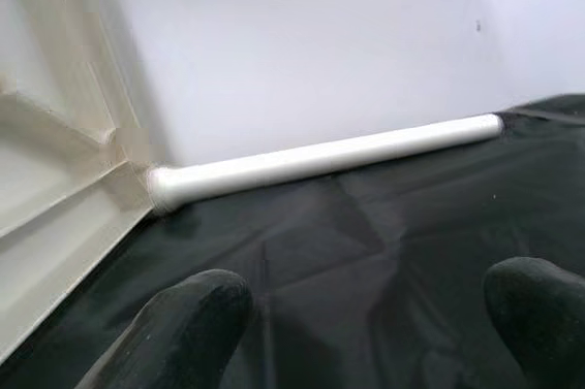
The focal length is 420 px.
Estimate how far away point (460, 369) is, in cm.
17.2
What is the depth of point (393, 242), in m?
0.31
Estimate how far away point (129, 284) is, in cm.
30.4
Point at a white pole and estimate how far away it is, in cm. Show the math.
Location: (176, 187)
Opposite edges: (150, 192), (492, 114)
Size in pixels = √((492 − 150)² + (192 − 114)²) = 351 px
Actual size ≈ 42.0 cm
Depth = focal length × actual size ÷ size in pixels = 420 × 42.0 ÷ 351 = 50.3 cm
